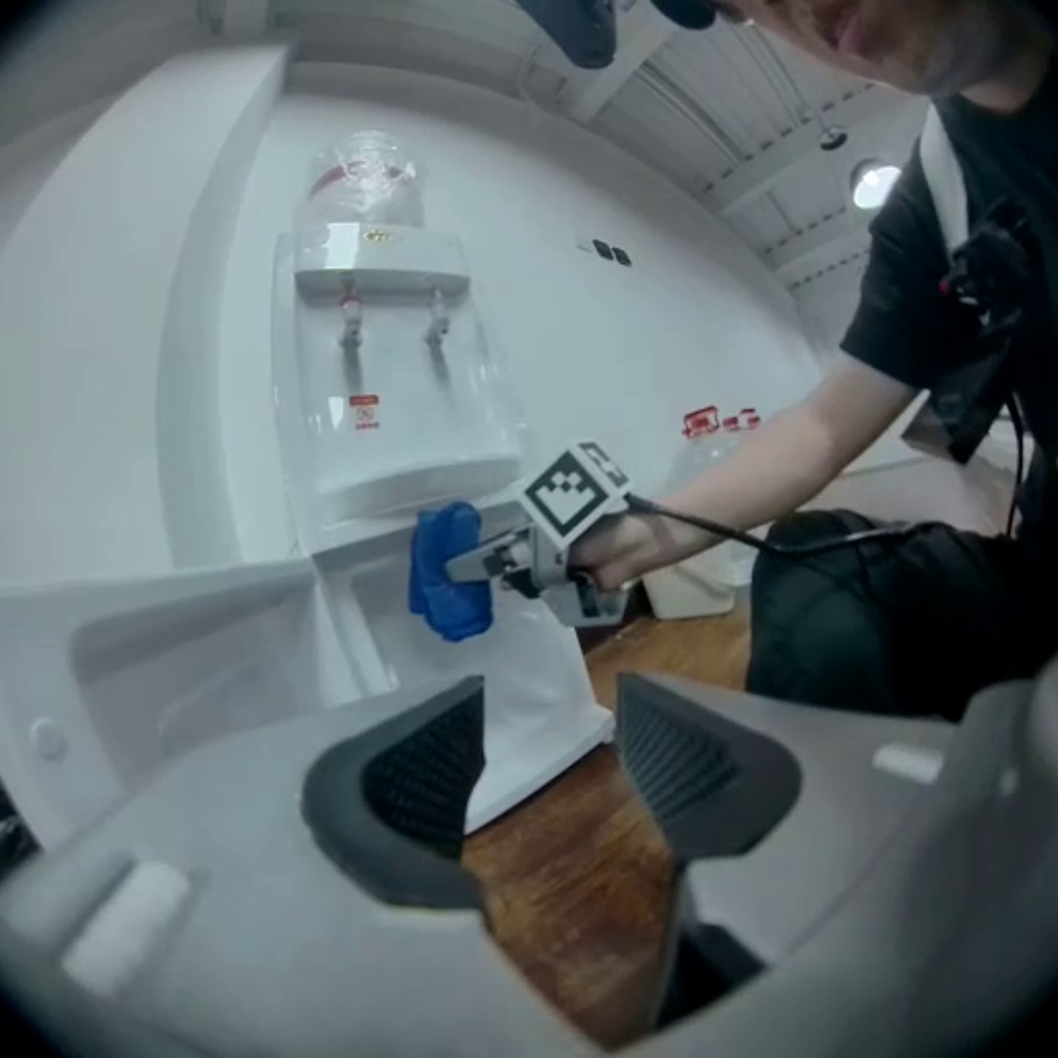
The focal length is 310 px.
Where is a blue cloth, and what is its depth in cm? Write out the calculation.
Pixel: (457, 612)
Endpoints: (443, 508), (453, 642)
Apparent span = √((453 - 443)² + (642 - 508)²) = 134 px
True span ≈ 14.4 cm
Distance = focal length × true span / apparent span = 310 × 14.4 / 134 = 33.3 cm
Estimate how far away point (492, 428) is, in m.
0.410
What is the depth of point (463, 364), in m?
0.406
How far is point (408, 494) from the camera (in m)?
0.305
